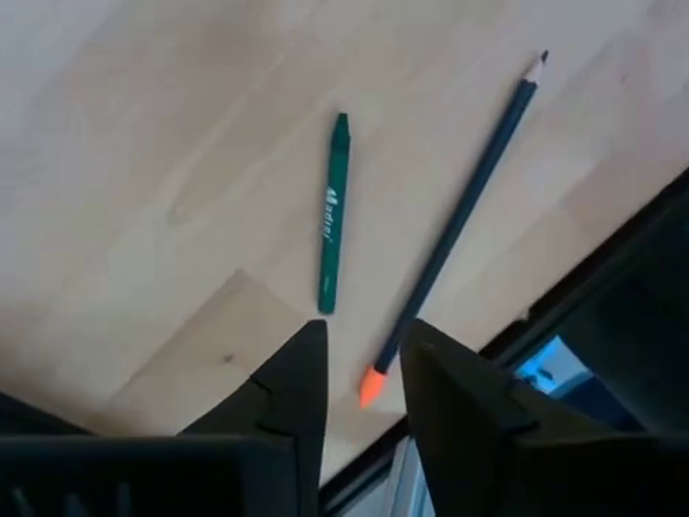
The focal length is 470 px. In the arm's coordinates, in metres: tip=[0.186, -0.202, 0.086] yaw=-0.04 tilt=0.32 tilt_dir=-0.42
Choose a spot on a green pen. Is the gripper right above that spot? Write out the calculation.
Green pen: at (332, 216)
Going straight down, the gripper lands at: (275, 209)
Gap right in the picture ≈ 0.023 m
Gap up in the picture ≈ -0.004 m
Picture right, in the arm's axes = (cos(yaw), sin(yaw)) = (cos(-0.04), sin(-0.04)) = (0.999, -0.040)
Picture up, in the arm's axes = (-sin(yaw), cos(yaw)) = (0.040, 0.999)
Move = gap right × picture right + gap up × picture up = 0.023 × (0.999, -0.040) + (-0.004) × (0.040, 0.999) = (0.023, -0.005) m
Target = tip + move = (0.186, -0.202) + (0.023, -0.005) = (0.209, -0.207) m
Distance to move = √(0.023² + (-0.005)²) = 0.024 m
Lined up (within 0.02 m)? 0.024 ≥ 0.02, so no
